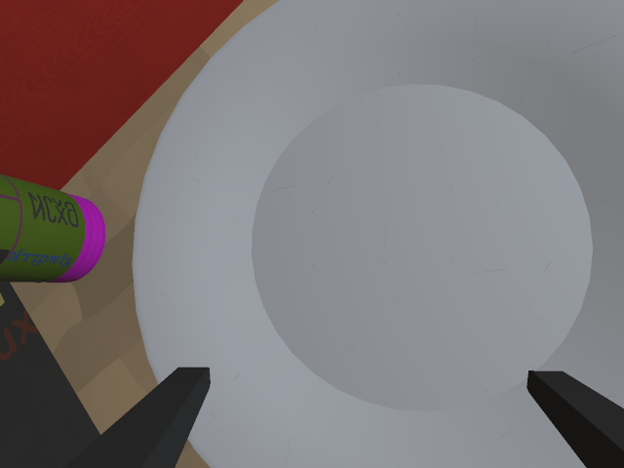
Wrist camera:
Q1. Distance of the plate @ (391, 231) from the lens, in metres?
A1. approximately 0.179 m

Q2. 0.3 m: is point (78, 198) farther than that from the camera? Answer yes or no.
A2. no

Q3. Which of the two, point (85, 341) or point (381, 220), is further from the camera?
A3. point (85, 341)

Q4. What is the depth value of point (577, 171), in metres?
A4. approximately 0.164 m

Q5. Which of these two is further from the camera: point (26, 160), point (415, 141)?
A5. point (26, 160)

